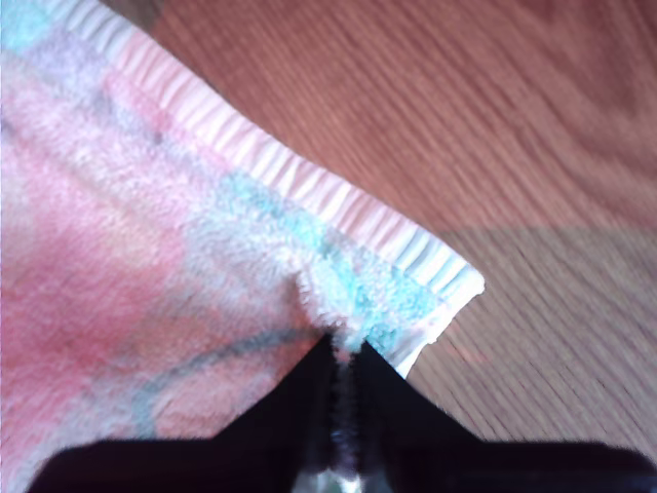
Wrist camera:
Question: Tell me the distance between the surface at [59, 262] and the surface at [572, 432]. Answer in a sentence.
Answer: The distance from the surface at [59, 262] to the surface at [572, 432] is 159 mm.

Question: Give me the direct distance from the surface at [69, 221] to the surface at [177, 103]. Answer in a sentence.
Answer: The actual distance between the surface at [69, 221] and the surface at [177, 103] is close to 48 mm.

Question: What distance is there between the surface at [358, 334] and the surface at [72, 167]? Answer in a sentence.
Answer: The Euclidean distance from the surface at [358, 334] to the surface at [72, 167] measures 99 mm.

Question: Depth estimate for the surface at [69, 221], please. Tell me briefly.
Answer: The camera depth at the surface at [69, 221] is 141 mm.

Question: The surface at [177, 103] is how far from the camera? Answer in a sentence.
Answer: The camera is separated from the surface at [177, 103] by 138 mm.

